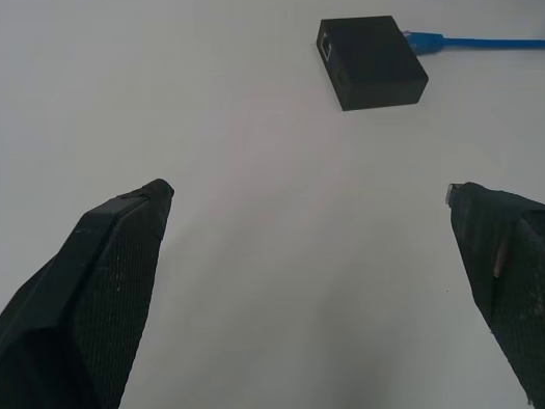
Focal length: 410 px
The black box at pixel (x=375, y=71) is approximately 48 mm in width.
